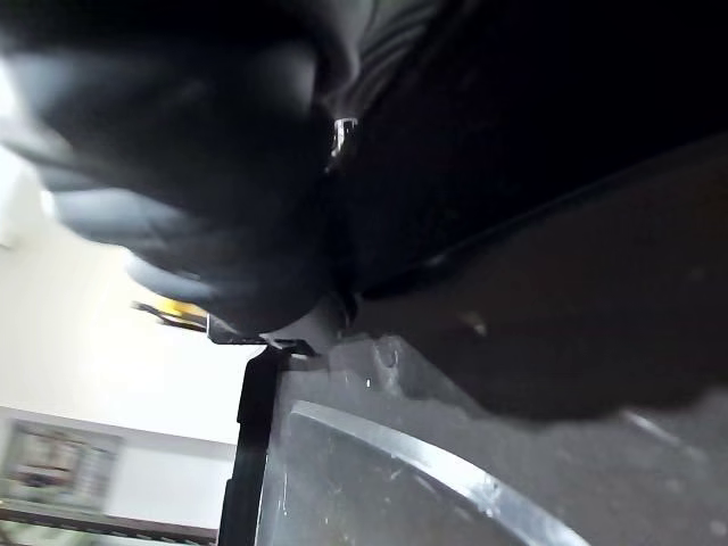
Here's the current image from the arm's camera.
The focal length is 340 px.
estimated depth of point (397, 238) (cm): 9.0
point (282, 341) distance from lens (cm): 9.3
closer one (point (73, 140), point (372, 178)): point (73, 140)
3D distance between point (548, 435) and point (397, 238) (cm): 5.4
depth of point (548, 435) (cm): 6.4
